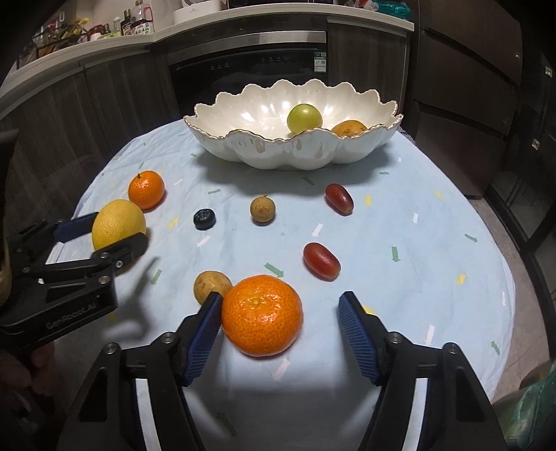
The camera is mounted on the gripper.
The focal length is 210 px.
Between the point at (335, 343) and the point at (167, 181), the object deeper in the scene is the point at (167, 181).
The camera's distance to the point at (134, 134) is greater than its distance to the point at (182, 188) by 26.4 cm.
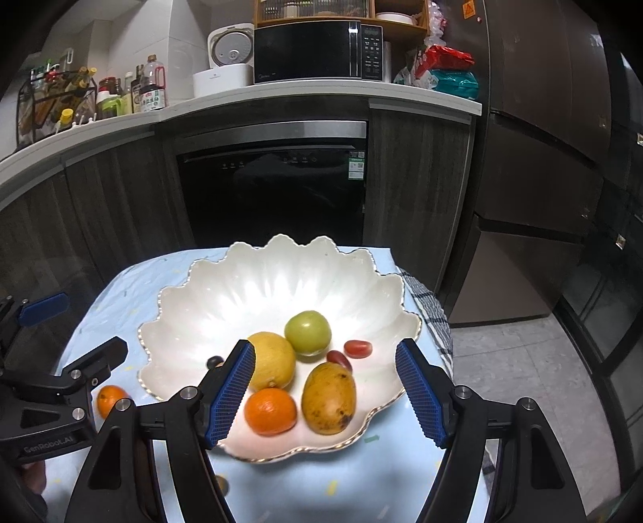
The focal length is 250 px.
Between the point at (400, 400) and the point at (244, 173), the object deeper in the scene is the point at (244, 173).
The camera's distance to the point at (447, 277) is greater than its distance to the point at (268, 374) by 67.0 cm.
